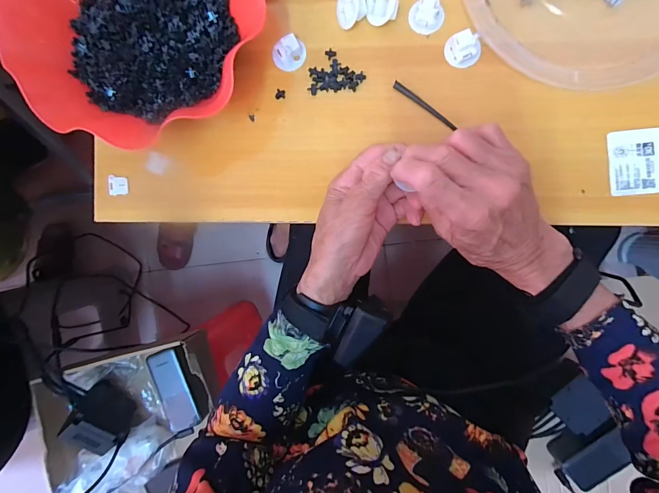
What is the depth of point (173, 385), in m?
0.534
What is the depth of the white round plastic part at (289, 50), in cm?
32.7
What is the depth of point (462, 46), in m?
0.310
